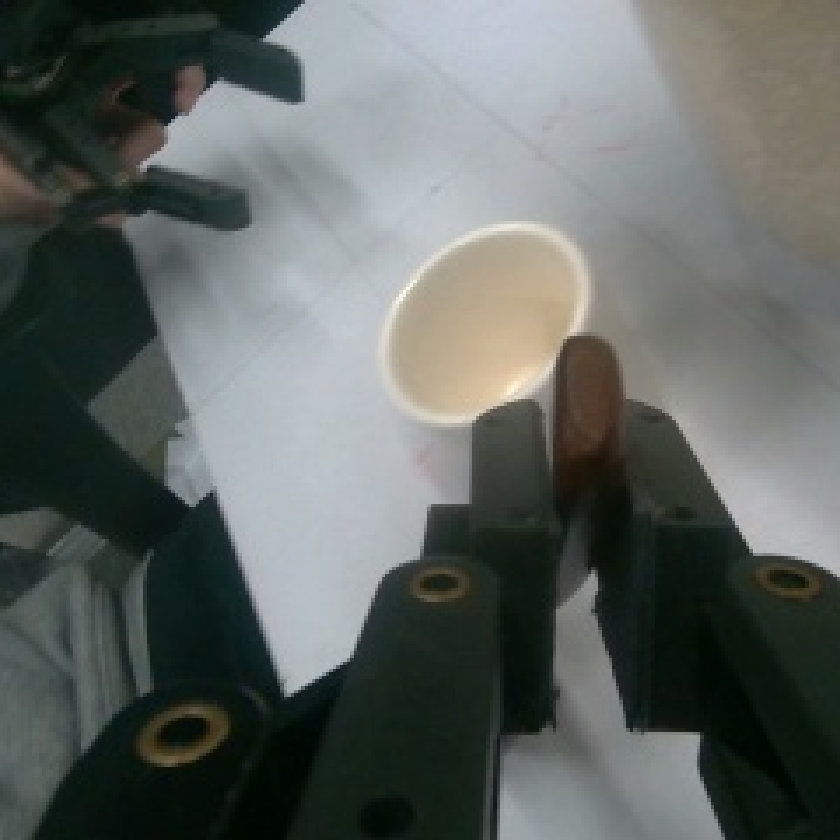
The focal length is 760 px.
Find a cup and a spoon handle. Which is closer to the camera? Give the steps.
Cup: at (488, 327), depth: about 23.9 cm
Spoon handle: at (586, 418), depth: about 9.0 cm
Comparison: 9.0 < 23.9
Answer: spoon handle
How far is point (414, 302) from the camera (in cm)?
21.9
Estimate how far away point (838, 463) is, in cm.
20.8
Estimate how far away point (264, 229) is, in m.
0.398
